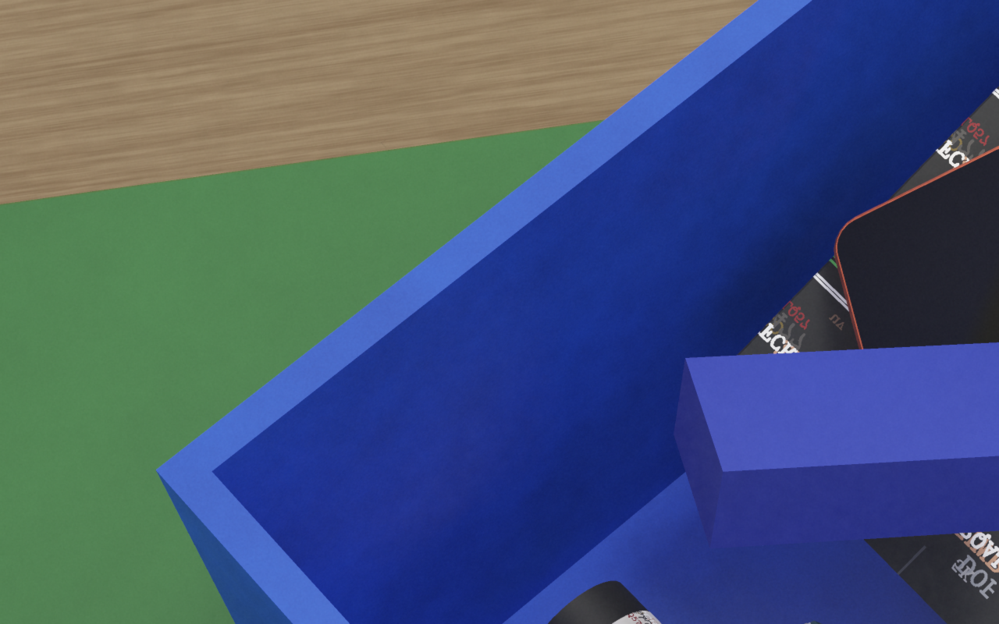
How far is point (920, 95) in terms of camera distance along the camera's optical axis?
88.4 cm

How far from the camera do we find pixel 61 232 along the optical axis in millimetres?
1048

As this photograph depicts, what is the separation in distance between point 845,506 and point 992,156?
0.439 ft

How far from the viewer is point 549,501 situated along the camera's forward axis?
89.8 centimetres

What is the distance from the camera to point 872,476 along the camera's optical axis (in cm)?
75.1

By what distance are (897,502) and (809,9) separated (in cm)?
14.7

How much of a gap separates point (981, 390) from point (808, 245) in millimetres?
139

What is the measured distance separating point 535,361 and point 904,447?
12.5 cm

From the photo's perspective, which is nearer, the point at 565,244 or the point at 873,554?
the point at 565,244

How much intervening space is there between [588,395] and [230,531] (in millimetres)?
175

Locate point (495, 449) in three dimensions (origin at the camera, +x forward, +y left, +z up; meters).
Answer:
(0.845, 0.001, -0.043)

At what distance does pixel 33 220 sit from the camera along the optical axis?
1.05 metres

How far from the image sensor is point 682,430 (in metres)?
0.79

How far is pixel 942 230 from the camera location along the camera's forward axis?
826 mm

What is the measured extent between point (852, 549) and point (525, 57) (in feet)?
2.22

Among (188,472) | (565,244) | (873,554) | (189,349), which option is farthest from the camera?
(189,349)

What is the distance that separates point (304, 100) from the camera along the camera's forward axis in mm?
1583

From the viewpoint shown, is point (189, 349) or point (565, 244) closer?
point (565, 244)

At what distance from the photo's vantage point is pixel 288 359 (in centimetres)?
100.7

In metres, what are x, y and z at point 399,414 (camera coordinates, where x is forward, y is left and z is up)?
(0.787, 0.029, -0.030)

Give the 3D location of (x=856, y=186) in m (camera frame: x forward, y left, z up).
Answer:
(0.897, -0.119, 0.042)

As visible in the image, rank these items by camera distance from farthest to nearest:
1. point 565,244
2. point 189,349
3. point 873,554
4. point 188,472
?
point 189,349 → point 873,554 → point 565,244 → point 188,472

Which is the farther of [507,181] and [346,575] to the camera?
[507,181]
